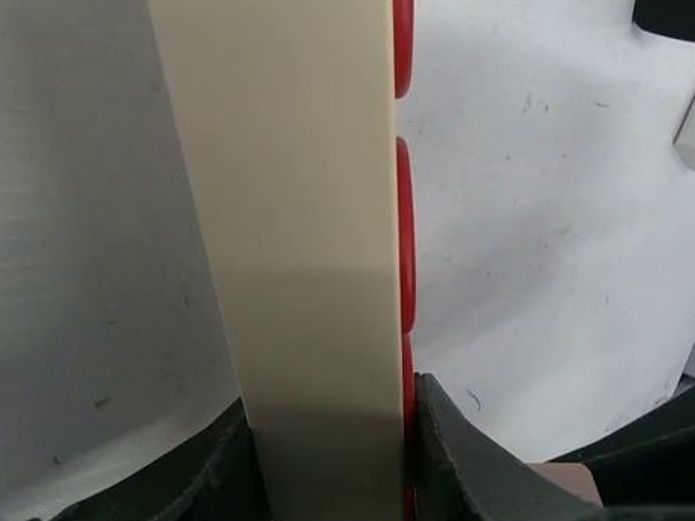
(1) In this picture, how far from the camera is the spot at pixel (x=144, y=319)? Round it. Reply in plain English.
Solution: It's 13 cm away.
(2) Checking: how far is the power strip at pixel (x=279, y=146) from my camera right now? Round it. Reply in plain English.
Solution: 8 cm or so.
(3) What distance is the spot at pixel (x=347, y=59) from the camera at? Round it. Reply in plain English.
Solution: It's about 8 cm away.
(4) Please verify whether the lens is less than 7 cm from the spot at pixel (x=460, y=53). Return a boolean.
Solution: False
